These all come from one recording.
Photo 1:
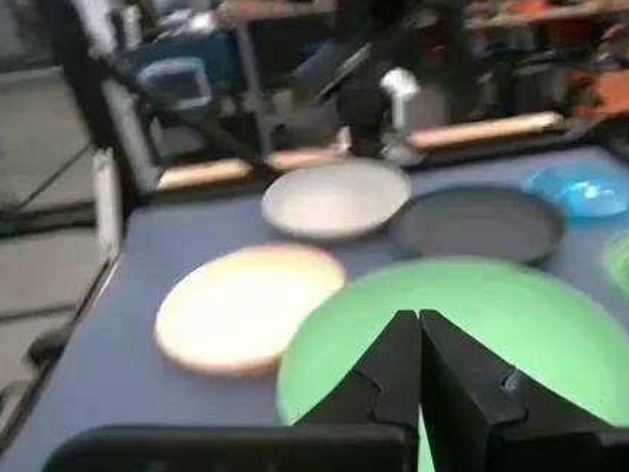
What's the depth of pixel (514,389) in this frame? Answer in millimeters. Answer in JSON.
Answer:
{"result_mm": 65}
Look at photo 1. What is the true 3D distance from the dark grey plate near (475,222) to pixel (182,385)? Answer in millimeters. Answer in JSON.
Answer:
{"result_mm": 375}
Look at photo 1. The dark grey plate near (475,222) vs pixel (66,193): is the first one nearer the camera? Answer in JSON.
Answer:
{"result": true}
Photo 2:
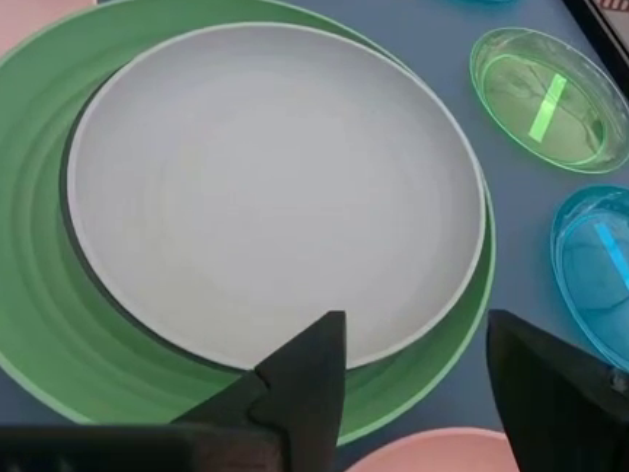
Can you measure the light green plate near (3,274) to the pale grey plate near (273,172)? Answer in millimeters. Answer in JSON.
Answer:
{"result_mm": 126}
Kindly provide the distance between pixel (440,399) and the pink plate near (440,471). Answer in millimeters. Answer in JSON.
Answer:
{"result_mm": 35}
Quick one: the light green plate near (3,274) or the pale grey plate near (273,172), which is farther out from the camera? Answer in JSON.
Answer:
{"result": "pale grey plate"}
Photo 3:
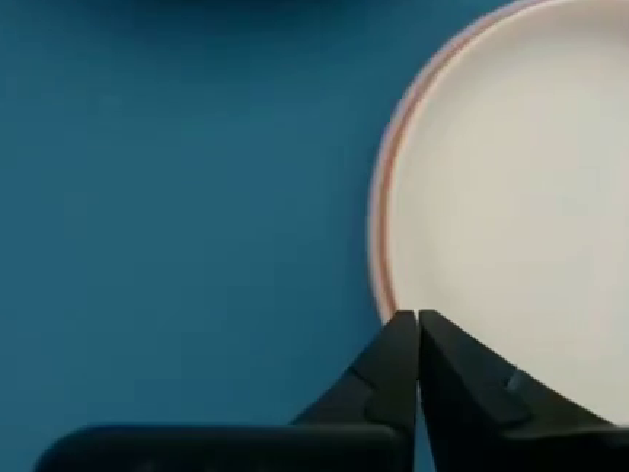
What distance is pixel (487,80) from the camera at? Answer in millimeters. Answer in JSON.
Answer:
{"result_mm": 172}
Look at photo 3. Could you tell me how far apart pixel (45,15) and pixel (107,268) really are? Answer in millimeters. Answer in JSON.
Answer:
{"result_mm": 102}
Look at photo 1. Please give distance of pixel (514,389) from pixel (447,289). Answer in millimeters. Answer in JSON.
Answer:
{"result_mm": 370}
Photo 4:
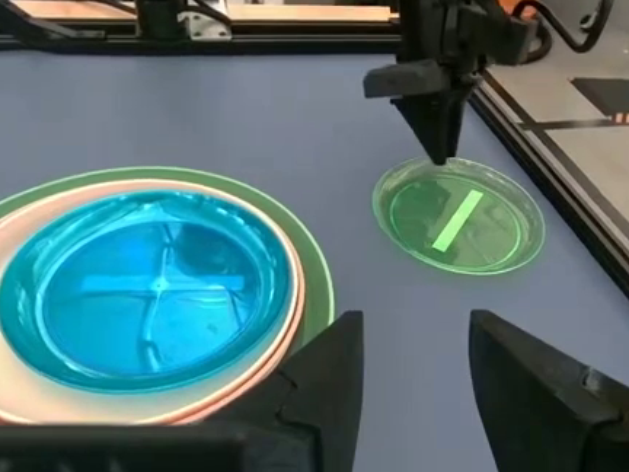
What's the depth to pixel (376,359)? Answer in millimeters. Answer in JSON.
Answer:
{"result_mm": 308}
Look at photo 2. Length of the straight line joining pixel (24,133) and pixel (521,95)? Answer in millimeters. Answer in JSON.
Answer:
{"result_mm": 340}
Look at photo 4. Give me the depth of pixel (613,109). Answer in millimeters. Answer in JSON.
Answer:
{"result_mm": 2373}
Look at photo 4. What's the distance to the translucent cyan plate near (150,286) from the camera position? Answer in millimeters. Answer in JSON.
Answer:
{"result_mm": 300}
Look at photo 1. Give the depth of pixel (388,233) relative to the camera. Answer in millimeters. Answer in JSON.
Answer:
{"result_mm": 586}
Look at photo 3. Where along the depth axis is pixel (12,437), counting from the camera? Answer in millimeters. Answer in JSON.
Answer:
{"result_mm": 172}
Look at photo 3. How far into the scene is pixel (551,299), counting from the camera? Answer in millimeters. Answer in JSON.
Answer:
{"result_mm": 170}
